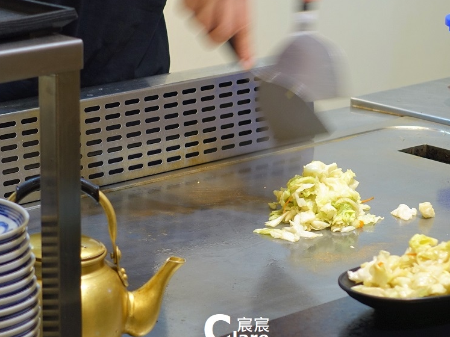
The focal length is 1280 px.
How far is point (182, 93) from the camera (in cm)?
223.9
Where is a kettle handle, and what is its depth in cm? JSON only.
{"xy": [99, 199], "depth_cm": 148.4}
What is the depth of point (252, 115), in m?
2.35
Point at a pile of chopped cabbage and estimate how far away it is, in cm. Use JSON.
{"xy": [425, 270], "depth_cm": 158.7}
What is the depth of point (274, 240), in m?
1.93
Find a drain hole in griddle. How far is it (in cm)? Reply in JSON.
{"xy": [445, 156], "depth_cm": 234.6}
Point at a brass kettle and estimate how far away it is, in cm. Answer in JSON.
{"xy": [106, 286], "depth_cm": 147.6}
